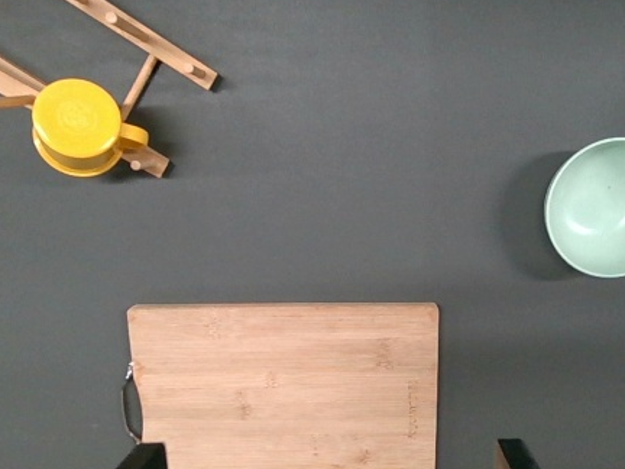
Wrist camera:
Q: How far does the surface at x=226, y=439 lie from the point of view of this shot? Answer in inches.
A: 24.7 in.
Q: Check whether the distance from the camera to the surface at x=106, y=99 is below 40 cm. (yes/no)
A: No.
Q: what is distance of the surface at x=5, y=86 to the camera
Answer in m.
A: 0.558 m.
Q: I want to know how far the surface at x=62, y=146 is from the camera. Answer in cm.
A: 48.8 cm.
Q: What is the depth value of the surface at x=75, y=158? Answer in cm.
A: 49.9 cm.
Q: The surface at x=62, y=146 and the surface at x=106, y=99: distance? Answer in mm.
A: 54 mm.
